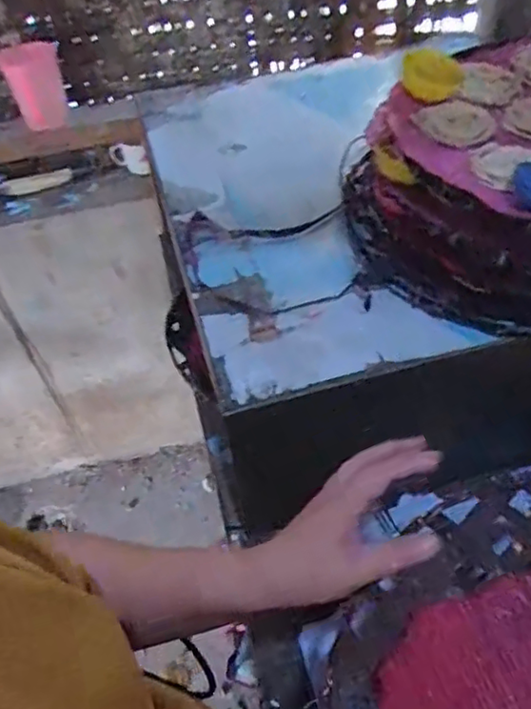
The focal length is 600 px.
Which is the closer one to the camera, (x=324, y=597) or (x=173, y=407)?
(x=324, y=597)

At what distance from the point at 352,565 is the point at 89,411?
1.166m

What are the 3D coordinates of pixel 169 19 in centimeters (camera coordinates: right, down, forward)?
(-16.0, -55.9, 102.0)

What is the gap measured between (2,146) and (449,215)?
0.865 m

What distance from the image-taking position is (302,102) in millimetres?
851

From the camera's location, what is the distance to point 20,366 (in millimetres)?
1266

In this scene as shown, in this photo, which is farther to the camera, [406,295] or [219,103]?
[219,103]

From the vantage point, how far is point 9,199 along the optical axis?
108.3 cm

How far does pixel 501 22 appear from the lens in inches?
40.91

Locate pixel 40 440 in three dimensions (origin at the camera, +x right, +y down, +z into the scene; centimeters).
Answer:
(-56.0, 21.5, 148.6)

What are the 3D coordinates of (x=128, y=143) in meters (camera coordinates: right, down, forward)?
(-0.234, -0.360, 1.037)

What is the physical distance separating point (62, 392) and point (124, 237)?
433 millimetres

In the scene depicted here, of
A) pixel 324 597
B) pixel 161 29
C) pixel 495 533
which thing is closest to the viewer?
pixel 324 597

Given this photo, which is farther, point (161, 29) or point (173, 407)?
point (173, 407)

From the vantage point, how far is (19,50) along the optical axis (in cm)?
94.5

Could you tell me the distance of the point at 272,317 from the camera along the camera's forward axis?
556 millimetres

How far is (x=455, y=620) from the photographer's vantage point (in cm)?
38.4

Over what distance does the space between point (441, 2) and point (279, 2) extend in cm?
28.5

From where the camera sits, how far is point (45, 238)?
42.60 inches

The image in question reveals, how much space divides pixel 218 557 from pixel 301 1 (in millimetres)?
957

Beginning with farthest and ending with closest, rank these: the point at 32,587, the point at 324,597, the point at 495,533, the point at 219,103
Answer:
the point at 219,103, the point at 495,533, the point at 324,597, the point at 32,587

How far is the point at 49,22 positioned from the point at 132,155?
0.245 m

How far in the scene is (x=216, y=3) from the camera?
0.994 metres
